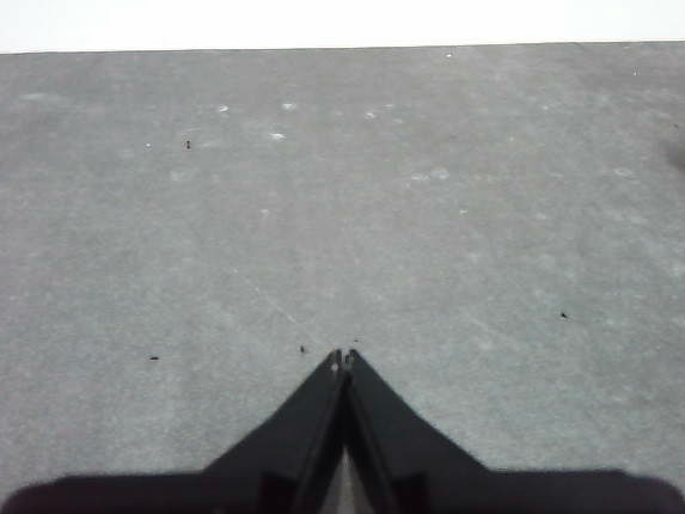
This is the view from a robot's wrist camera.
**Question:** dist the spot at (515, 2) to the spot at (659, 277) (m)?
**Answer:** 0.526 m.

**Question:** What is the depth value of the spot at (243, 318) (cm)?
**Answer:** 29.4 cm.

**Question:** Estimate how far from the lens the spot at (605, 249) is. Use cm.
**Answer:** 35.9 cm.

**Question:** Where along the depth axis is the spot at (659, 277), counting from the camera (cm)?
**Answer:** 33.5 cm.

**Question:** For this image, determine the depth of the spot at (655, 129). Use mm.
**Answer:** 525 mm.

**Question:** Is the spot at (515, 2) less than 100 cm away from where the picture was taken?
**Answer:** Yes.

